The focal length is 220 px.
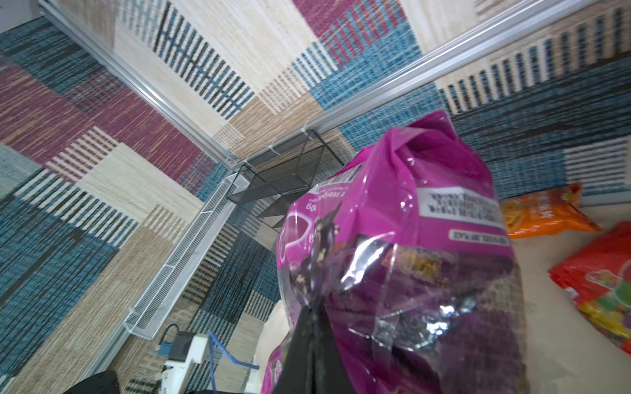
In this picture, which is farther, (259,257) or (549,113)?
(259,257)

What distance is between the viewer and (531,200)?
445mm

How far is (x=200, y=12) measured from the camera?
0.420 meters

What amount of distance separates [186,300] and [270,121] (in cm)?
53.4

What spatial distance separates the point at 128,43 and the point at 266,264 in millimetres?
721

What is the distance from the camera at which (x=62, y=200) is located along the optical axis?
501mm

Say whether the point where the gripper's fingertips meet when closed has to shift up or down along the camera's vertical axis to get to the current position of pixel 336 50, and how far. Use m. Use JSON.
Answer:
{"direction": "up", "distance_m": 0.293}

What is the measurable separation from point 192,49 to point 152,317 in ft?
1.921

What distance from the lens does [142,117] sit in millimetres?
635

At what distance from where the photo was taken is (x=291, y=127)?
57.9cm

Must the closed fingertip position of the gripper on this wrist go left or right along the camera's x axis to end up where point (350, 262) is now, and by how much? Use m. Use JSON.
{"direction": "right", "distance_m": 0.017}

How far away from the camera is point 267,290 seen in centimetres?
82.6

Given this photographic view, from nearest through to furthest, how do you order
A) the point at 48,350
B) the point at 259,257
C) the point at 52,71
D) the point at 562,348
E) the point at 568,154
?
1. the point at 562,348
2. the point at 568,154
3. the point at 48,350
4. the point at 52,71
5. the point at 259,257

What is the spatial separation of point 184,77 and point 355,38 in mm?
442

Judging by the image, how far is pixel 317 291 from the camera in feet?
0.304

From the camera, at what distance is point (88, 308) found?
504mm

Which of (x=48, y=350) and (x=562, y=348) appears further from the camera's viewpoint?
(x=48, y=350)

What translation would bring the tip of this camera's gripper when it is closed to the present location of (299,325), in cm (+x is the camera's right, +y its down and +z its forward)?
(-0.3, -0.6, -1.4)

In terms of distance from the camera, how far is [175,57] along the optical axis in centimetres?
52.5

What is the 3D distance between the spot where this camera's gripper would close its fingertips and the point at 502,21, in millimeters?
377

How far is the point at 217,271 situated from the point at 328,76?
0.626 metres

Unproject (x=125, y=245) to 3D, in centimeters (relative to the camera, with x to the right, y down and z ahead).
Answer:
(-47.6, 12.2, 56.6)

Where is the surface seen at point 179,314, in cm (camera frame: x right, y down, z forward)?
(-37.4, 31.7, 62.5)

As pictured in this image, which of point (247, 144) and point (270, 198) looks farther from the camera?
point (270, 198)

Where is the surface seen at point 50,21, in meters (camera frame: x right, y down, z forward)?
(-0.627, -0.389, 0.532)

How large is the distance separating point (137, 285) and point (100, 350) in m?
0.135

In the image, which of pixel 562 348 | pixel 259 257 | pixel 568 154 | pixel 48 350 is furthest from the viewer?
pixel 259 257
